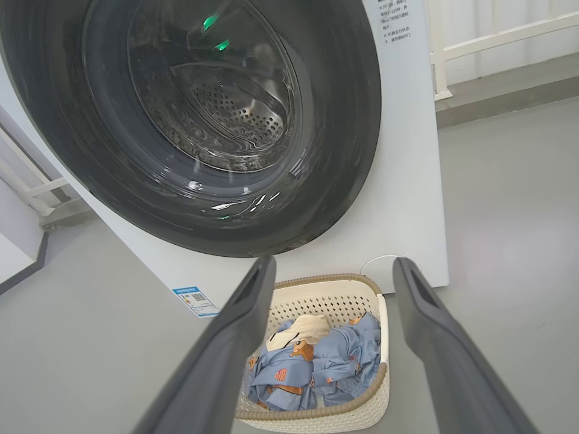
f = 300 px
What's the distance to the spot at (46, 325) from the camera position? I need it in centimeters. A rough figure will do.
102 cm.

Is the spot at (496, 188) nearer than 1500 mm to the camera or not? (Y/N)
Y.

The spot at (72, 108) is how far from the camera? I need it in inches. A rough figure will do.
17 in.

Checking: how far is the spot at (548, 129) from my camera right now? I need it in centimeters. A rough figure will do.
79 cm.

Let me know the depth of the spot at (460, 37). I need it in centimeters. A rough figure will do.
102 cm.

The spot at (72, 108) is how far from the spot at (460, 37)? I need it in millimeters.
1217 mm.

